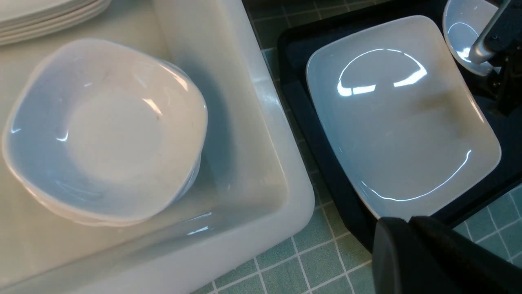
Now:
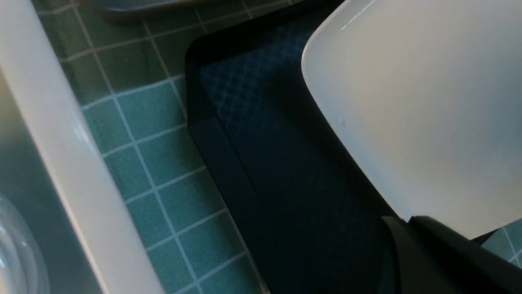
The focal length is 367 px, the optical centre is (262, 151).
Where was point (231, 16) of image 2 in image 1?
[307, 16]
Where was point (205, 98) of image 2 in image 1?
[289, 65]
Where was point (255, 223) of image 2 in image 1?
[320, 147]
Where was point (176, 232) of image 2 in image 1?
hidden
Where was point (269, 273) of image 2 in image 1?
[328, 181]
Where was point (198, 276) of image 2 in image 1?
hidden
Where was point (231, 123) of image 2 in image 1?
[304, 84]
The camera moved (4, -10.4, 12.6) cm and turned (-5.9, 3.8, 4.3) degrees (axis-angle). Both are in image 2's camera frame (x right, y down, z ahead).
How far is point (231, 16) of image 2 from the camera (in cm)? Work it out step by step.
Match in image 1: (307, 16)
Lens distortion: small
Corrected for the turn = (307, 16) rotated by (5.9, -3.8, -4.3) degrees = (272, -30)
Disparity in y = -30 - 16 = -46 px
Pixels from centre = -30 - 151 = -181 px
Depth = (focal length · move down - pixels from centre · move ahead) / disparity = (367 · (-10.4) - (-181) · 12.6) / (-46) = (-3816.8 - (-2280.6)) / (-46) = -1536.2 / (-46) = 33.4 cm
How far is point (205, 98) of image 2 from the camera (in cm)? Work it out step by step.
Match in image 1: (289, 65)
Lens distortion: small
Corrected for the turn = (289, 65) rotated by (5.9, -3.8, -4.3) degrees = (257, 23)
Disparity in y = 23 - 98 = -75 px
Pixels from centre = 23 - 151 = -128 px
Depth = (focal length · move down - pixels from centre · move ahead) / disparity = (367 · (-10.4) - (-128) · 12.6) / (-75) = (-3816.8 - (-1612.8)) / (-75) = -2204 / (-75) = 29.4 cm
